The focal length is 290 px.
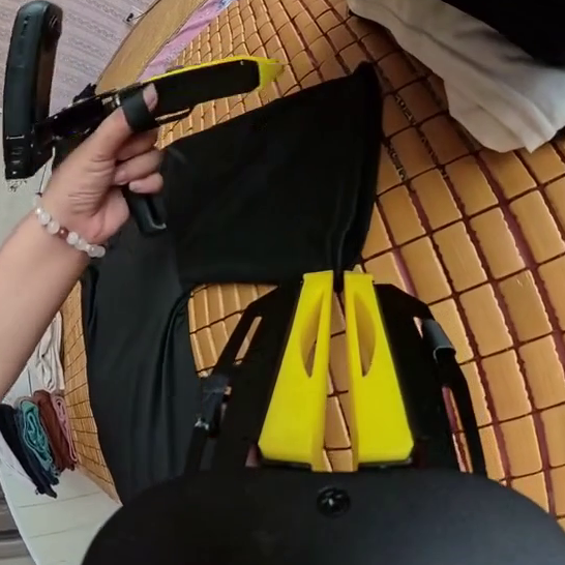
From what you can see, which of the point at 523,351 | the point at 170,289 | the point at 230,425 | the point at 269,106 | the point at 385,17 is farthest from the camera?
the point at 170,289

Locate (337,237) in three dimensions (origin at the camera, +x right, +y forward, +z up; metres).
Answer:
(0.040, 0.208, 0.033)

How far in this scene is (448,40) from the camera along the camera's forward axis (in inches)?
4.71

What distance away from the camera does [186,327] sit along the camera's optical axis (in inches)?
12.76

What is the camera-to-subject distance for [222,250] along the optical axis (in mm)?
290

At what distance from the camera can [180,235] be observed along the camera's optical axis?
0.34m

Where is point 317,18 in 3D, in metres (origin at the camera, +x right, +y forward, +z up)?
(0.026, 0.252, 0.305)

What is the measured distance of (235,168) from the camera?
0.29m

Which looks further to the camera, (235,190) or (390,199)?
(235,190)

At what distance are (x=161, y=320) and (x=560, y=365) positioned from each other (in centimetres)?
39.7

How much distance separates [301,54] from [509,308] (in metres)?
0.32

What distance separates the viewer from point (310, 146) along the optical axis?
233 millimetres

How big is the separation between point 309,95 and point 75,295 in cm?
81.6

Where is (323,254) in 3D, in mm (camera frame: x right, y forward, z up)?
(30, 215, 21)

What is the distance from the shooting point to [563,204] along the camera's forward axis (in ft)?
0.37

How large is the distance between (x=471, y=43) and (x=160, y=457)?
0.54 metres

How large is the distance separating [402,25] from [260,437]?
0.25m

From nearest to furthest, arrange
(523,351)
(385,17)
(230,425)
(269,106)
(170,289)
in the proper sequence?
(230,425) < (523,351) < (385,17) < (269,106) < (170,289)

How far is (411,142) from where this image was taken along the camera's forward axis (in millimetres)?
178

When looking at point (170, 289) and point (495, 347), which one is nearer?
point (495, 347)

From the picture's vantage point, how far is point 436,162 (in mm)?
166

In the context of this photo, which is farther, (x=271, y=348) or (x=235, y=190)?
(x=235, y=190)
